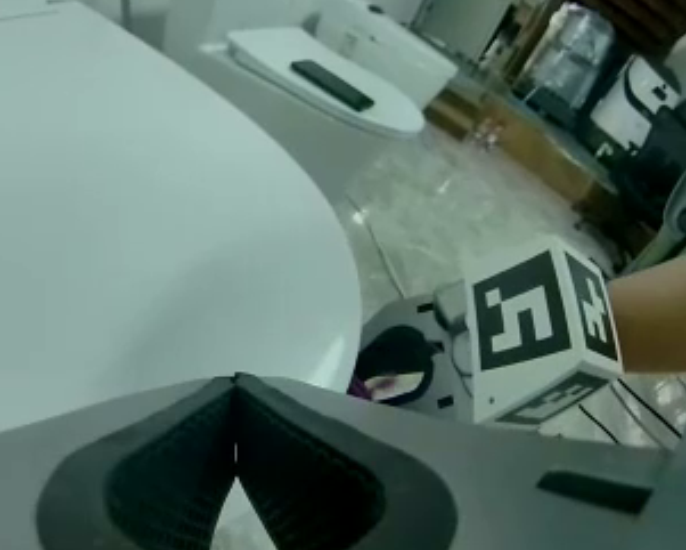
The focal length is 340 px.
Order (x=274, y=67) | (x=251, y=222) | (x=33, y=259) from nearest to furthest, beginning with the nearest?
(x=33, y=259), (x=251, y=222), (x=274, y=67)

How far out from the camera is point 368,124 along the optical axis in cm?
61.3

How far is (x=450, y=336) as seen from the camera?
24.7 cm

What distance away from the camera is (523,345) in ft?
0.583

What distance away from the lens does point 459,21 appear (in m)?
3.396

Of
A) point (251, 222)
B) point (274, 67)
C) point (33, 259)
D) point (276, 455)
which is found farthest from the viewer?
point (274, 67)

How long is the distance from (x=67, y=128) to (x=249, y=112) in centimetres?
51.2

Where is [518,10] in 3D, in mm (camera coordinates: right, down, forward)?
(2195, -2758, 3239)

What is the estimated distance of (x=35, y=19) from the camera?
0.718 ft

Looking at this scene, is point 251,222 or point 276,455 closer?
point 276,455

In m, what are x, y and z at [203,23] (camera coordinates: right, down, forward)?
(-0.254, -0.513, 0.545)

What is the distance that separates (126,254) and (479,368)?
20.1 cm

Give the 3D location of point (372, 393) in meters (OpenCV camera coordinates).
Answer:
(0.024, 0.088, 0.268)

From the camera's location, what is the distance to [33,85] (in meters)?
0.178

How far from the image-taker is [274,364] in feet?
0.592

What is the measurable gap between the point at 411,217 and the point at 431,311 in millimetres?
1123

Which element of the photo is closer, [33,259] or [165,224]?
[33,259]

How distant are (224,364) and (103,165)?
0.153m

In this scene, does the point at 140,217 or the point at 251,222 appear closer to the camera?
the point at 140,217

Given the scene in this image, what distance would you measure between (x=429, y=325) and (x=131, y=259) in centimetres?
20.5

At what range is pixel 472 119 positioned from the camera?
2339mm

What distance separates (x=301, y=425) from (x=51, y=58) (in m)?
0.373

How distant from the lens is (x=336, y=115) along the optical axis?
0.600 metres
